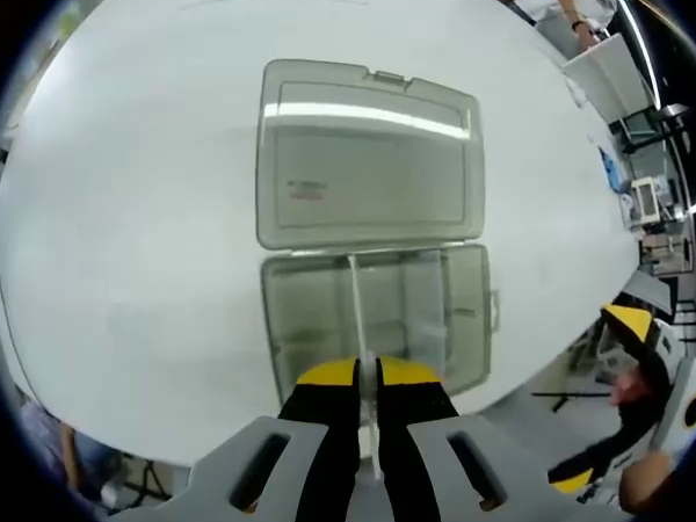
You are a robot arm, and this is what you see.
the surface at [348, 200] or the thin white divider farther away - The thin white divider
